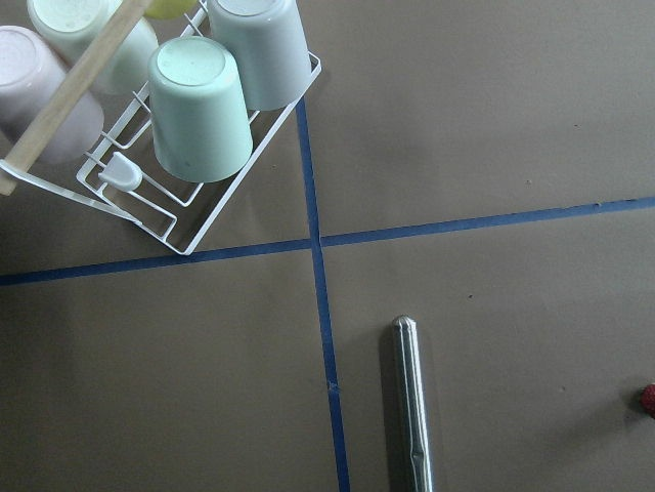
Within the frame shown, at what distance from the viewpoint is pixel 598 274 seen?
43.6 centimetres

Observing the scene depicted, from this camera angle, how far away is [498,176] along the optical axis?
44.9 centimetres

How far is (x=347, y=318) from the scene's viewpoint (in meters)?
0.441

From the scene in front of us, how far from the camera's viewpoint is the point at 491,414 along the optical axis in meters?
0.427

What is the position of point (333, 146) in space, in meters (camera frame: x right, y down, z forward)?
(0.005, -0.099, 0.458)

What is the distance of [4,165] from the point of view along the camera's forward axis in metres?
0.280

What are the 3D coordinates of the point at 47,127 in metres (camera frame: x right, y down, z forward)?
(-0.174, -0.075, 0.295)

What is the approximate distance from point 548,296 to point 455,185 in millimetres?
132

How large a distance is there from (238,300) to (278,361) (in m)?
0.067

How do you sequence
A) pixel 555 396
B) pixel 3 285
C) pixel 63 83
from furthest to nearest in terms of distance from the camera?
1. pixel 3 285
2. pixel 555 396
3. pixel 63 83

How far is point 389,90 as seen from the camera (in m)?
0.462

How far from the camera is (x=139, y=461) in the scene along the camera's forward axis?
433 millimetres

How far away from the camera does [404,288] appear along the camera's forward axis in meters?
0.442

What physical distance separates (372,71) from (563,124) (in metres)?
0.189

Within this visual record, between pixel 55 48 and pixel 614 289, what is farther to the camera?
pixel 614 289

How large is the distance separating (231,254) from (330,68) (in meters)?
0.205

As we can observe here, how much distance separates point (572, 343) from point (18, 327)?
1.690 ft

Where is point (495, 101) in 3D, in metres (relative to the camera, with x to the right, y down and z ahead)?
(0.161, -0.141, 0.457)

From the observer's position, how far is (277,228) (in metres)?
0.452

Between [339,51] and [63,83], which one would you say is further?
[339,51]

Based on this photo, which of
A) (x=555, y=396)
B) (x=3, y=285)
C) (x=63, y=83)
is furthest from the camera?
(x=3, y=285)

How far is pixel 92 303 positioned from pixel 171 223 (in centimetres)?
10.5

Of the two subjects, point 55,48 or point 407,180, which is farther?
point 407,180
